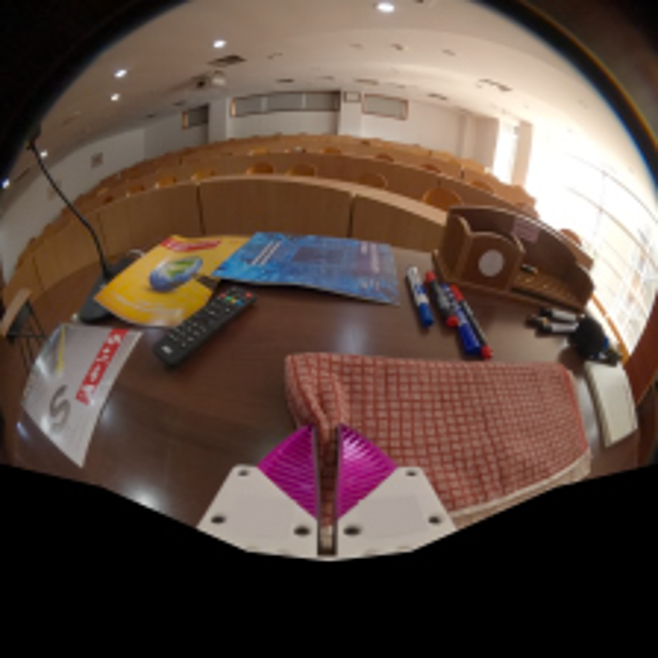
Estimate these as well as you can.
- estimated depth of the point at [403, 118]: 471.3 centimeters
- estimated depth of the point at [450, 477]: 16.3 centimeters
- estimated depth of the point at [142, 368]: 24.3 centimeters
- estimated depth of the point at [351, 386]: 22.8 centimeters
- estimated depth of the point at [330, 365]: 23.9 centimeters
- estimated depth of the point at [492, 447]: 18.0 centimeters
